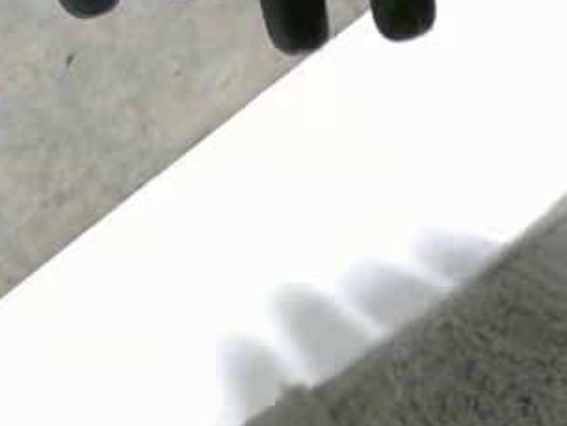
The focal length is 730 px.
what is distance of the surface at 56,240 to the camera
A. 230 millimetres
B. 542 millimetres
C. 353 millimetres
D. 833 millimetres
B. 542 millimetres
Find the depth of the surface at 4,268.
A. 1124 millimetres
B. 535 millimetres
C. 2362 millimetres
B. 535 millimetres
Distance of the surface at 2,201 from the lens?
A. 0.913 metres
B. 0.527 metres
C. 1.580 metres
B. 0.527 metres
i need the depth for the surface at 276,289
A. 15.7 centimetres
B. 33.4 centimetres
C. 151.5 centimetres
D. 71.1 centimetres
B. 33.4 centimetres
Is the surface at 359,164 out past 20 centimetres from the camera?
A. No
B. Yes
B. Yes
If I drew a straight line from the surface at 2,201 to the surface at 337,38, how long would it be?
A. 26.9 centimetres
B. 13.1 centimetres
A. 26.9 centimetres
